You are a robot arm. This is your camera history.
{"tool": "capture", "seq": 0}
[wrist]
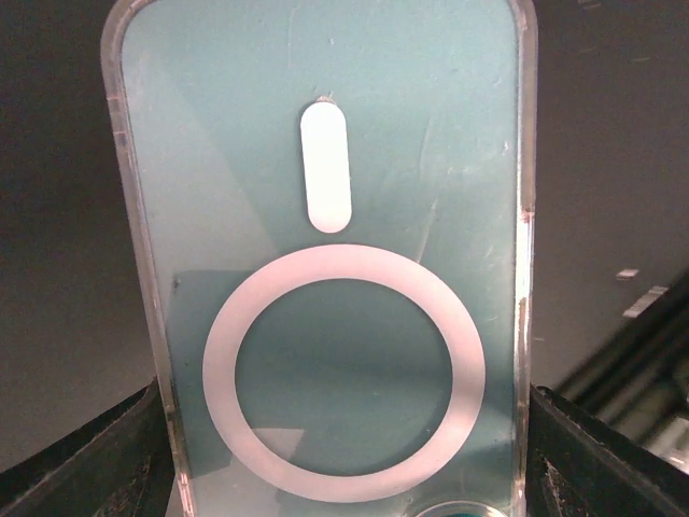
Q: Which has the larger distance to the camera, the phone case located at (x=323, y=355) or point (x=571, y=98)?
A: point (x=571, y=98)
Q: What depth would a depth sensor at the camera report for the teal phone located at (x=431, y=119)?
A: 3.0 inches
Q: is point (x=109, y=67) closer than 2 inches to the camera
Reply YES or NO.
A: NO
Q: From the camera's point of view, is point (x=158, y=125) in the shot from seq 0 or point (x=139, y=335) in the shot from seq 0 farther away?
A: point (x=139, y=335) in the shot from seq 0
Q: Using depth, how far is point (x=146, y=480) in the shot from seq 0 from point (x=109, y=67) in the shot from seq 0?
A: 3.2 inches
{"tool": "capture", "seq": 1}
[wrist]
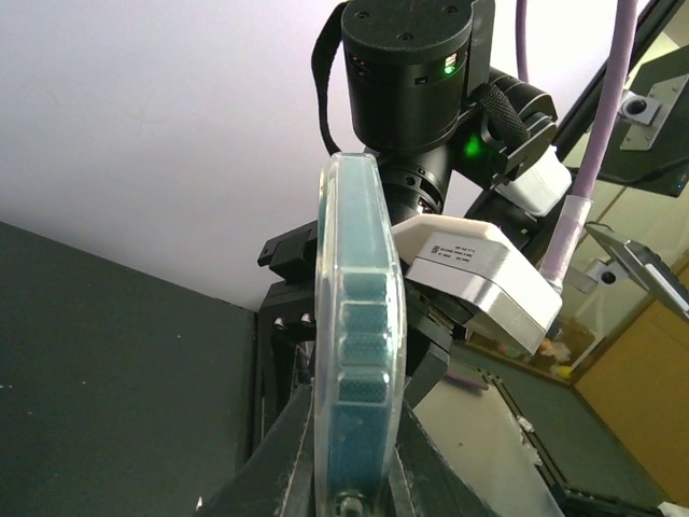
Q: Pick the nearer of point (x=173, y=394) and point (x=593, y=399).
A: point (x=173, y=394)
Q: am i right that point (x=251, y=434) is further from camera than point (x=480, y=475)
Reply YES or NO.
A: NO
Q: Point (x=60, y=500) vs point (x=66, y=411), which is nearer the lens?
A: point (x=60, y=500)
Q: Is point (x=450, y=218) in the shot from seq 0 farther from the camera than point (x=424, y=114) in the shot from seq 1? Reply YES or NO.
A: NO
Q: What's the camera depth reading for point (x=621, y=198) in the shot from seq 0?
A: 12.8 inches
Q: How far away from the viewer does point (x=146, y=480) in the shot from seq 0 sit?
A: 3.4 inches
